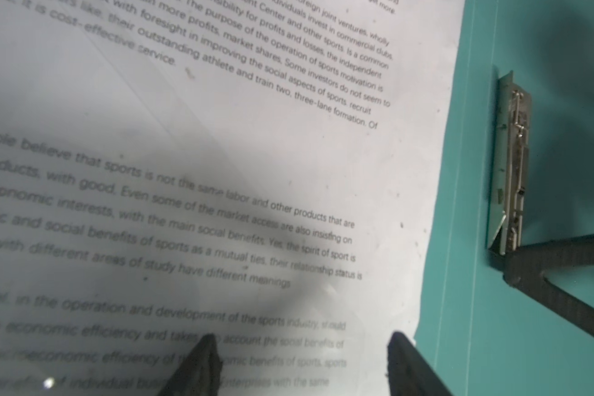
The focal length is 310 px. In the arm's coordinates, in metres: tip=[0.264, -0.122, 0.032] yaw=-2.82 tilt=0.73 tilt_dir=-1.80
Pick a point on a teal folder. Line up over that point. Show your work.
Teal folder: at (542, 385)
Where the gripper would land: (276, 332)
Offset right in the picture ≈ 0.161 m
Offset up in the picture ≈ -0.048 m
Picture right, in the arm's axes = (cos(yaw), sin(yaw)) = (cos(-2.82), sin(-2.82)) = (-0.949, -0.316)
Picture up, in the arm's axes = (-sin(yaw), cos(yaw)) = (0.316, -0.949)
Move = offset right * picture right + offset up * picture up = 0.161 * (-0.949, -0.316) + (-0.048) * (0.316, -0.949) = (-0.168, -0.005) m
Goal = tip + move = (0.264, -0.122) + (-0.168, -0.005) = (0.096, -0.127) m
Length of the move = sqrt((-0.168)^2 + (-0.005)^2) = 0.168 m
Lined up before the move (within 0.02 m)? 0.168 >= 0.02, so no
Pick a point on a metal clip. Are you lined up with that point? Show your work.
Metal clip: at (515, 100)
Where the gripper would land: (276, 332)
Offset right in the picture ≈ 0.141 m
Offset up in the picture ≈ 0.102 m
Picture right, in the arm's axes = (cos(yaw), sin(yaw)) = (cos(-2.82), sin(-2.82)) = (-0.949, -0.316)
Picture up, in the arm's axes = (-sin(yaw), cos(yaw)) = (0.316, -0.949)
Move = offset right * picture right + offset up * picture up = 0.141 * (-0.949, -0.316) + 0.102 * (0.316, -0.949) = (-0.102, -0.141) m
Goal = tip + move = (0.264, -0.122) + (-0.102, -0.141) = (0.162, -0.263) m
Length of the move = sqrt((-0.102)^2 + (-0.141)^2) = 0.174 m
Lined up (within 0.02 m)? 0.174 >= 0.02, so no
